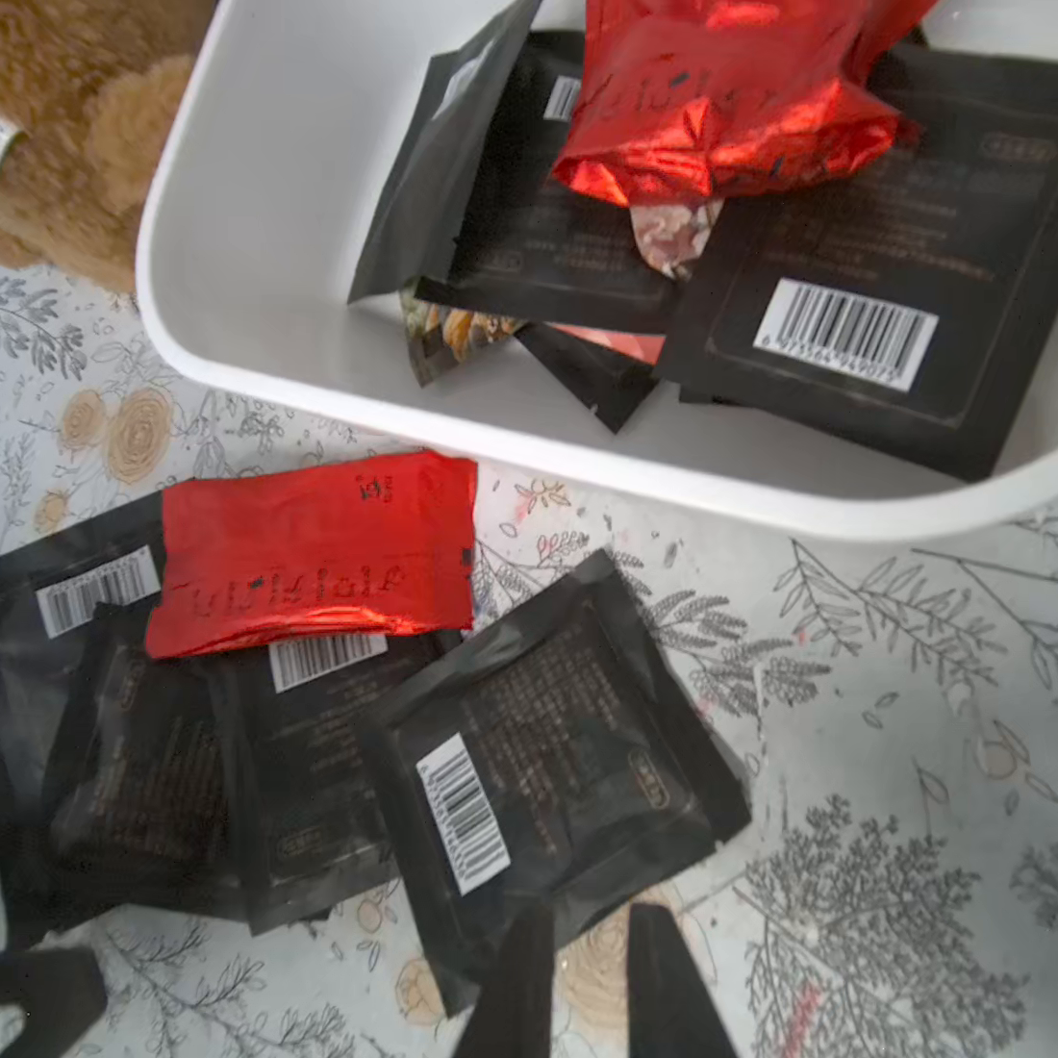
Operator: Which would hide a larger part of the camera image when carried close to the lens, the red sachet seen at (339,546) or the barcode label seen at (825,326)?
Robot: the red sachet
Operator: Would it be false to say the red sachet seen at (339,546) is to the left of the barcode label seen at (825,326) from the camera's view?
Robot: no
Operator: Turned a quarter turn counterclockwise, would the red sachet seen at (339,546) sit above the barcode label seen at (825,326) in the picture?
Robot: no
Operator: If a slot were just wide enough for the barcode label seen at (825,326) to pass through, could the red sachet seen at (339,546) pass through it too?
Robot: no
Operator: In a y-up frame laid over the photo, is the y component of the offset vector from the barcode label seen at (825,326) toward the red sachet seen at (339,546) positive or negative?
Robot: negative
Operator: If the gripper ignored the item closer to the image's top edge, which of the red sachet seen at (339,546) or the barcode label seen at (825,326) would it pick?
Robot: the red sachet
